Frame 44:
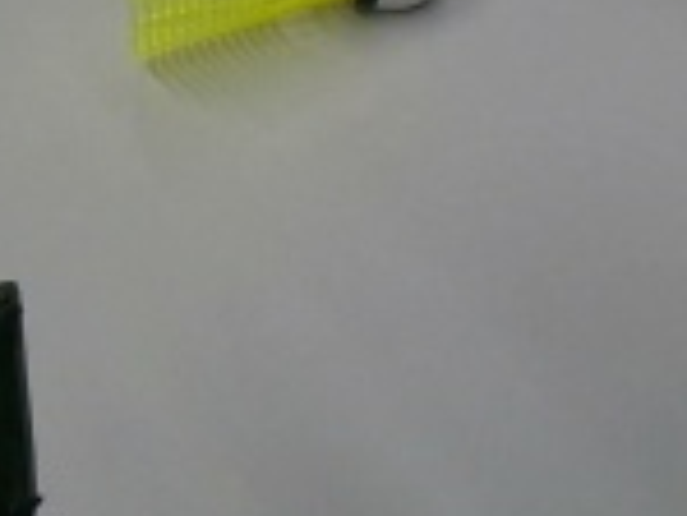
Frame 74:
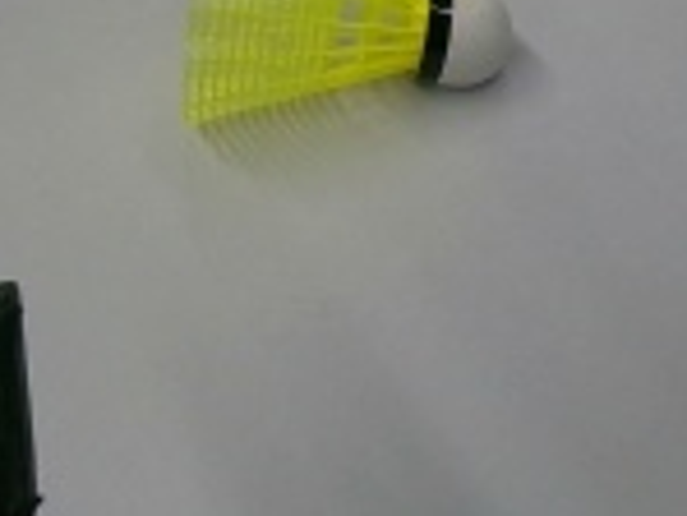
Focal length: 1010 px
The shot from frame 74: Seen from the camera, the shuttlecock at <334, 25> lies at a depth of 24.4 cm.
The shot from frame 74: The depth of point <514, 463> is 20.0 cm.
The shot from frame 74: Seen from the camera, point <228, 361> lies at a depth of 22.3 cm.
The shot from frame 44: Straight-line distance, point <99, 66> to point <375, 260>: 10.5 cm.
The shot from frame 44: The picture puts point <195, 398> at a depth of 20.1 cm.
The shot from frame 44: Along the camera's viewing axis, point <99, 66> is 27.3 cm out.
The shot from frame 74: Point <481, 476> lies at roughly 20.0 cm from the camera.
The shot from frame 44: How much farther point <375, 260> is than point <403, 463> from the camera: 3.1 cm.
